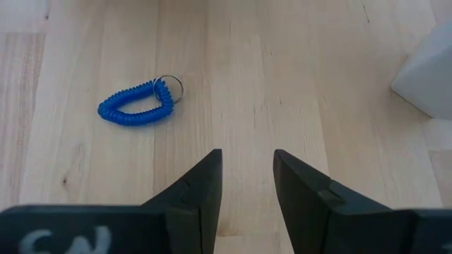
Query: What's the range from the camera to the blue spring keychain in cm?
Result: Looking through the camera, the blue spring keychain is about 18.5 cm away.
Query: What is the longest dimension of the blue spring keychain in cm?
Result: Tip to tip, the blue spring keychain measures about 6.6 cm.
